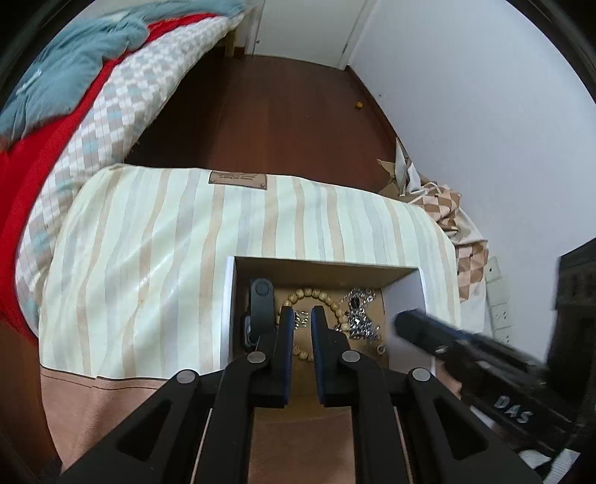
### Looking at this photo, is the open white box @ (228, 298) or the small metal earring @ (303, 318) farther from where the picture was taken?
The small metal earring

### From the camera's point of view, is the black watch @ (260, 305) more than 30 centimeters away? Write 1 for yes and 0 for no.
0

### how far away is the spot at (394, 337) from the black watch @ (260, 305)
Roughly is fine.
15 centimeters

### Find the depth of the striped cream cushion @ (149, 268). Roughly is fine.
20 centimeters

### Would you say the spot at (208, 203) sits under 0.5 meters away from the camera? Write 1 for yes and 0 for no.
1

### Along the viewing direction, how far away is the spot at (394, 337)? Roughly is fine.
22 centimeters

